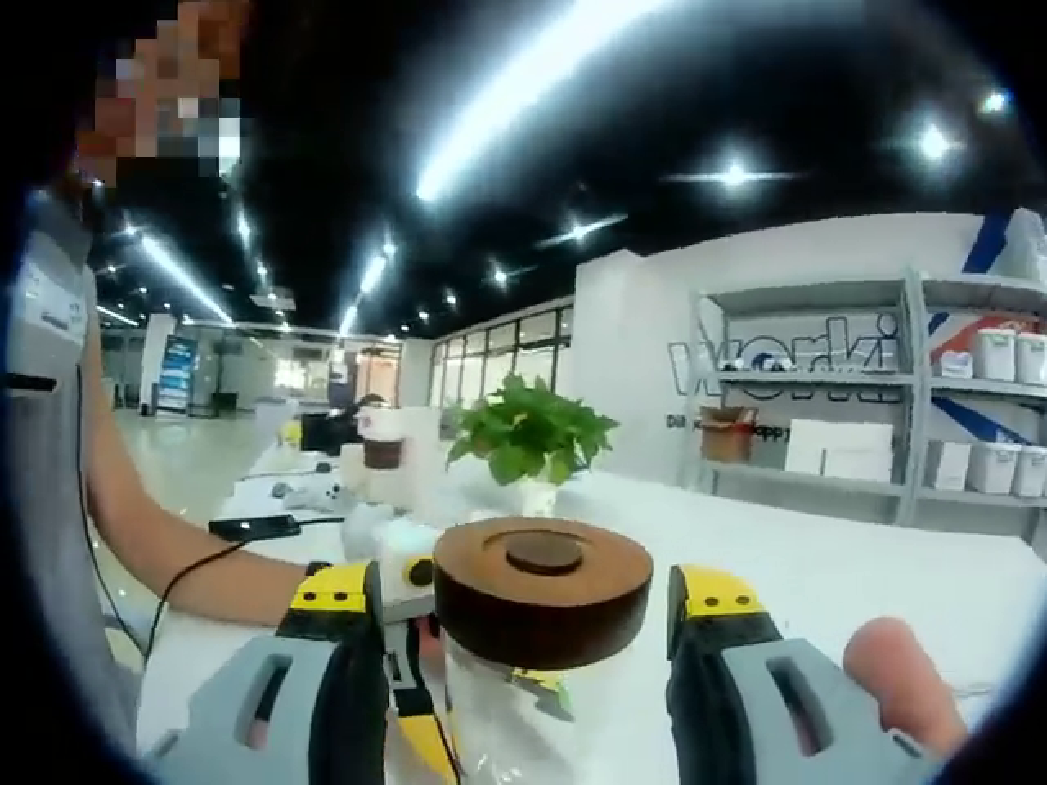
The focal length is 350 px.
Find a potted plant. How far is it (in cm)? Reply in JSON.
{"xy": [535, 437], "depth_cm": 71.4}
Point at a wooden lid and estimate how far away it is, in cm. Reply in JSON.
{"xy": [535, 592], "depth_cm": 8.5}
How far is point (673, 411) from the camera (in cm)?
282.7
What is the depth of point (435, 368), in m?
6.585
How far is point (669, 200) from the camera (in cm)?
250.2
